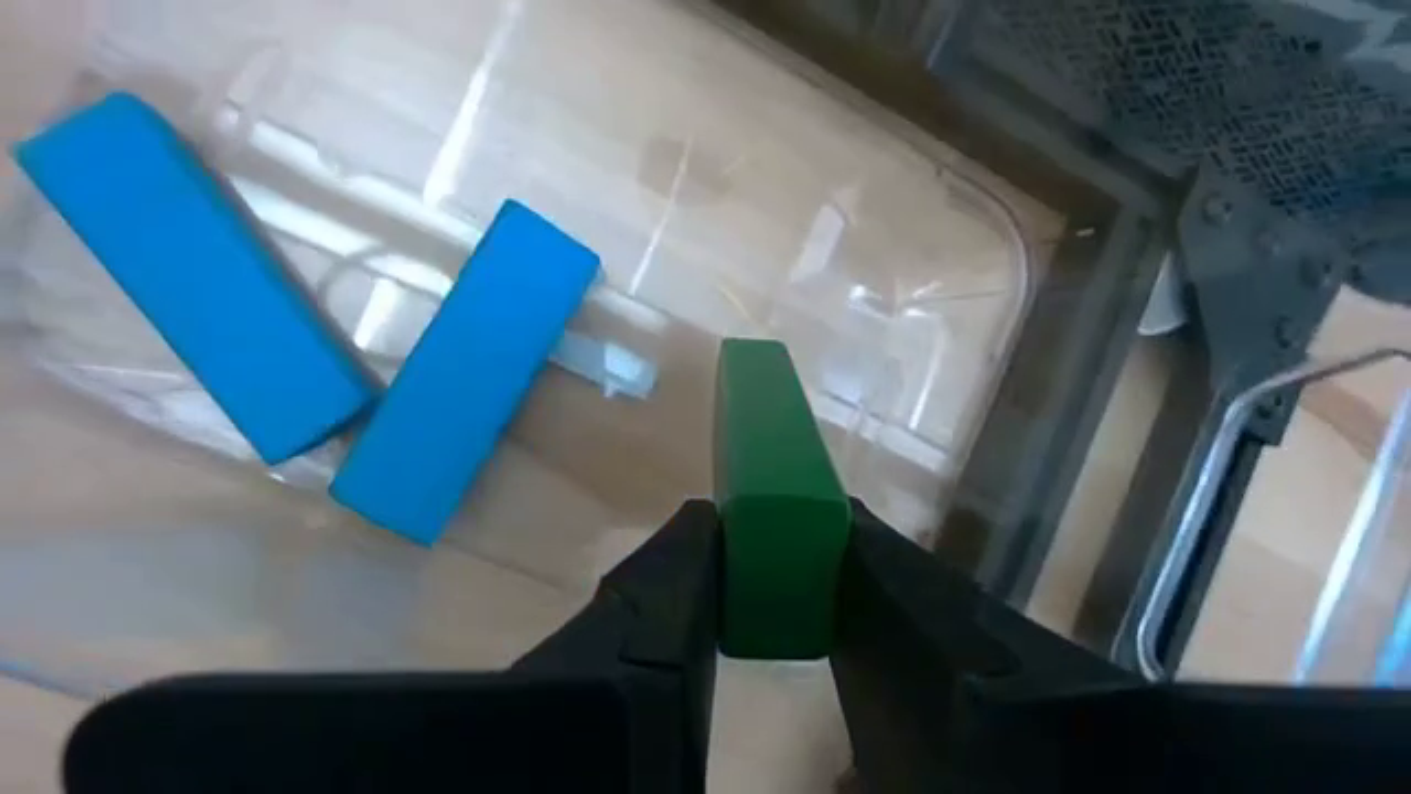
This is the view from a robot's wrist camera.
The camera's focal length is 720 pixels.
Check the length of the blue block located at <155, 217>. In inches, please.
3.0

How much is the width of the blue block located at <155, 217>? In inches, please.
1.1

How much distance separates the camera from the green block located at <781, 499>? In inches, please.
3.4

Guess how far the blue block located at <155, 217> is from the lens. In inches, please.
5.5

